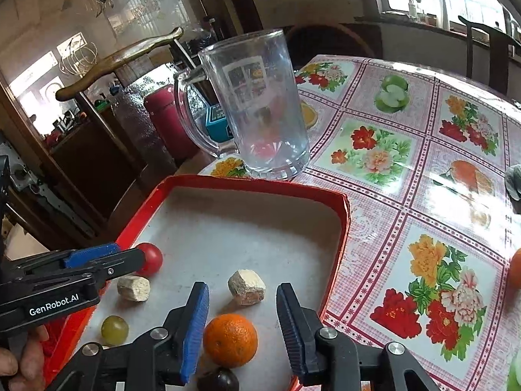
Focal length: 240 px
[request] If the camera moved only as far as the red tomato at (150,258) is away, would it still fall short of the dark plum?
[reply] no
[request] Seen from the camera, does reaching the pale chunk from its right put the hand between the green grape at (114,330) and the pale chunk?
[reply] no
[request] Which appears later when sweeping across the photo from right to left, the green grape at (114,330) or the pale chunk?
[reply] the green grape
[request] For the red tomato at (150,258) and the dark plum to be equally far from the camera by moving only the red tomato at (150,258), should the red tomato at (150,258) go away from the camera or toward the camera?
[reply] toward the camera
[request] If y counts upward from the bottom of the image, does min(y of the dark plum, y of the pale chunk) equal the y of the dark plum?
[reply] yes
